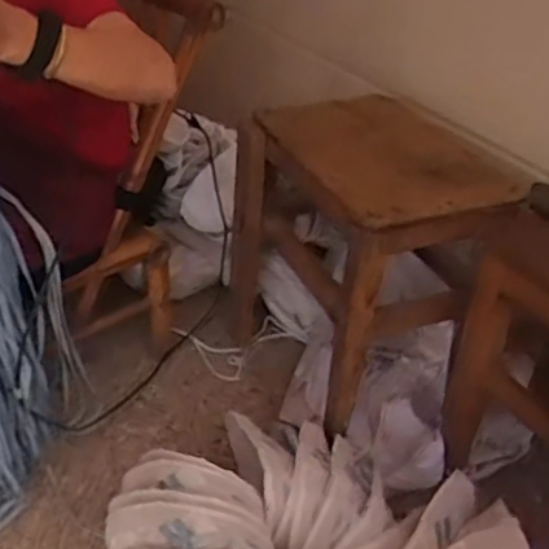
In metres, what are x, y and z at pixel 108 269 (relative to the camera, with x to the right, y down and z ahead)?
(-0.248, -0.007, 1.138)

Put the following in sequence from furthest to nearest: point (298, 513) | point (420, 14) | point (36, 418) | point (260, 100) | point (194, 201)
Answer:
point (260, 100), point (194, 201), point (420, 14), point (36, 418), point (298, 513)

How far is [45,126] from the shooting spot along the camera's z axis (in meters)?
0.988

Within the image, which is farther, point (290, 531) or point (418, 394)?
point (418, 394)

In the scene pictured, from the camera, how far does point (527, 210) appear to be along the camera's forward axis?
0.941 metres

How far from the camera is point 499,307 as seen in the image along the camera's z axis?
37.15 inches

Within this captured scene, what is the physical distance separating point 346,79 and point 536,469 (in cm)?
71.2

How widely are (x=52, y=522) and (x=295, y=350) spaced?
49.4cm

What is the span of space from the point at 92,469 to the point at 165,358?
0.249 m

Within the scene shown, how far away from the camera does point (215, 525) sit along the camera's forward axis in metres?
0.896

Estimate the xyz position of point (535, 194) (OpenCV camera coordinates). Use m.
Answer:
(0.315, -0.097, 0.963)

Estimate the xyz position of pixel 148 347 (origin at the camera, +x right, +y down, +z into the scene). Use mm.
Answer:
(-216, 125, 1309)

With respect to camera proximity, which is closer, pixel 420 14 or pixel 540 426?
pixel 540 426

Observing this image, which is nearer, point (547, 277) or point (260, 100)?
point (547, 277)

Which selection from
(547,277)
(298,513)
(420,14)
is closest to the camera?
(547,277)

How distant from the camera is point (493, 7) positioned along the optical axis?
3.122 feet

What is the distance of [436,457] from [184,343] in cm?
47.3

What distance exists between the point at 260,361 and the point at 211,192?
0.970 ft

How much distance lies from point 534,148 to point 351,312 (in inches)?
12.53

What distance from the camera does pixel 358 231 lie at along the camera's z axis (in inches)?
36.25

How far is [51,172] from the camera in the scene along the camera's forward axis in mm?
1052

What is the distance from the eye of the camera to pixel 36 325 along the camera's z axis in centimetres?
106.9

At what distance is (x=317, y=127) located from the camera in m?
1.097
